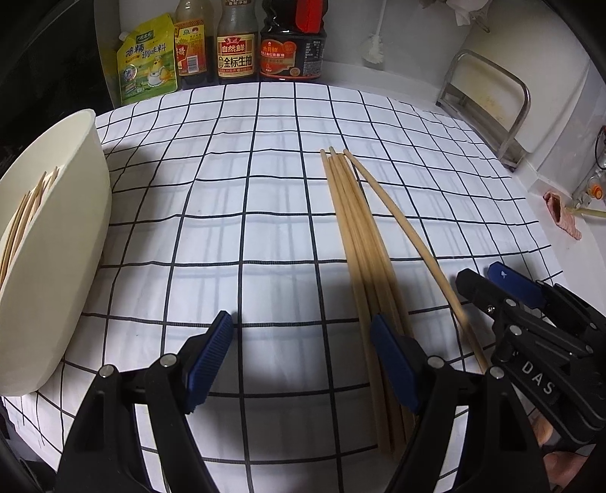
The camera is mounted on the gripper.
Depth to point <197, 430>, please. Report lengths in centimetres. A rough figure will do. 9 centimetres
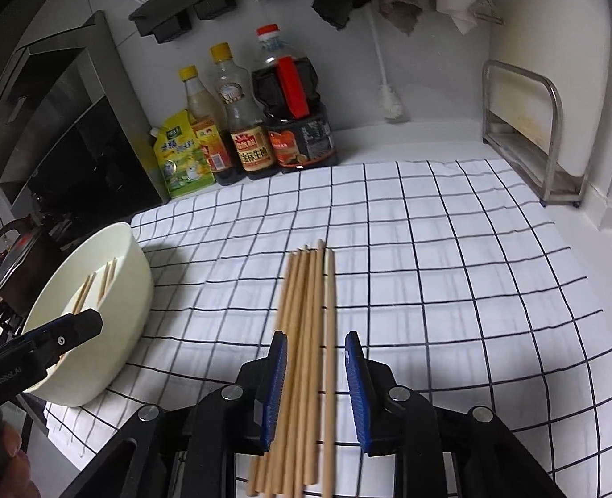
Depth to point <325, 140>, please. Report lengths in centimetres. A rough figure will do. 41 centimetres
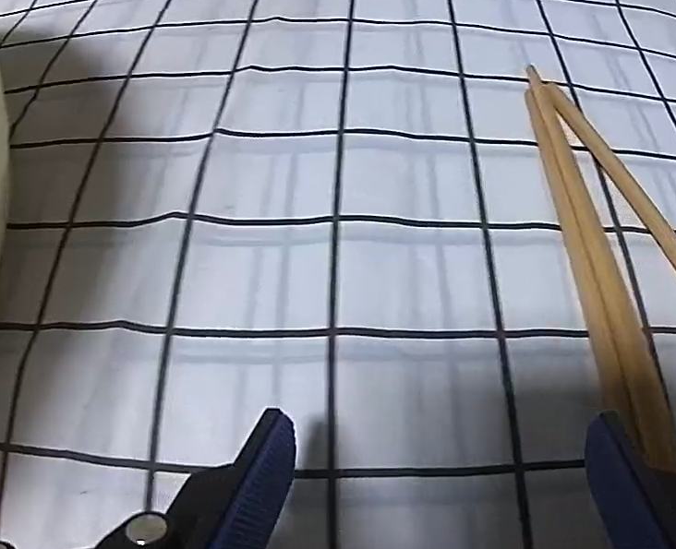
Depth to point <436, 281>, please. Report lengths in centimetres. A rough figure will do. 16 centimetres
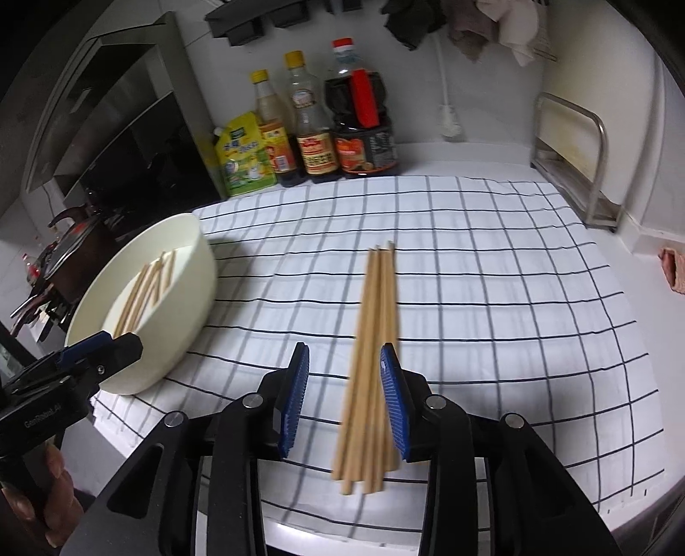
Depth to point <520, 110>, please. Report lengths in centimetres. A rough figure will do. 32 centimetres
